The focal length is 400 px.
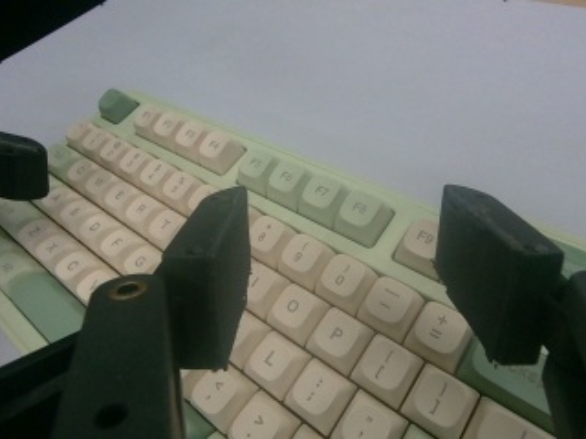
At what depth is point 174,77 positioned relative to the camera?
12.85 inches

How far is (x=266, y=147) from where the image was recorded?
0.199m

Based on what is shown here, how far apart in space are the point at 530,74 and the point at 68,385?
0.281 m

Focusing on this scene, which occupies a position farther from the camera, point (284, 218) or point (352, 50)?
point (352, 50)

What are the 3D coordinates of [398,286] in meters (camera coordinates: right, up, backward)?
(0.036, -0.023, -0.135)

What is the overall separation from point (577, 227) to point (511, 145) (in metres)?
0.059

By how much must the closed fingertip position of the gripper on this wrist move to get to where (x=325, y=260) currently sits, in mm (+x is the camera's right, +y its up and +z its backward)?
(-3, -9, -39)

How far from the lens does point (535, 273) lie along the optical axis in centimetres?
7.1

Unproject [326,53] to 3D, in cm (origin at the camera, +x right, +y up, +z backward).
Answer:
(2.6, 12.6, -30.1)

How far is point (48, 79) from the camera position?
0.370 m

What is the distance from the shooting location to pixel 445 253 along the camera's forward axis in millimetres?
99

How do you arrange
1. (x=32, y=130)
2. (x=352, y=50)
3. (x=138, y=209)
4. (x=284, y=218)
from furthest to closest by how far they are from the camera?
(x=32, y=130) → (x=352, y=50) → (x=138, y=209) → (x=284, y=218)

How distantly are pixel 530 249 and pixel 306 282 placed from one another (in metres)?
0.090

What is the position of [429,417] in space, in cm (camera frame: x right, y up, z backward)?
(4.0, -5.8, -11.4)

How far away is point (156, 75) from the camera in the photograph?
334 mm

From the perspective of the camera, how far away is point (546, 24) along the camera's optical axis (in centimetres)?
26.7

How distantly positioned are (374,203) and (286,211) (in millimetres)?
40

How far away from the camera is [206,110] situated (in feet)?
0.949

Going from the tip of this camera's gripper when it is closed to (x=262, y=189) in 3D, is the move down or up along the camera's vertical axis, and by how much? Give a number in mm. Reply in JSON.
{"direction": "up", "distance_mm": 20}

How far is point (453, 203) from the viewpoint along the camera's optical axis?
0.094m

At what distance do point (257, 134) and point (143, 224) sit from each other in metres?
0.103

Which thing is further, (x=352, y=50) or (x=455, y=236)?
(x=352, y=50)

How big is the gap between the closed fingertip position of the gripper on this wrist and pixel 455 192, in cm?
3.2

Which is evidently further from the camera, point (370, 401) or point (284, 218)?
point (284, 218)

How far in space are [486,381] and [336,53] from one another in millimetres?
254

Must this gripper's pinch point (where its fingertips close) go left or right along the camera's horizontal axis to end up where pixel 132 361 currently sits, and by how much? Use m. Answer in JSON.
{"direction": "left", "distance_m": 0.037}

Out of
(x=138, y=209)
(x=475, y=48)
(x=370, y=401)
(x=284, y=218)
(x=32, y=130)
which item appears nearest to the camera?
(x=370, y=401)
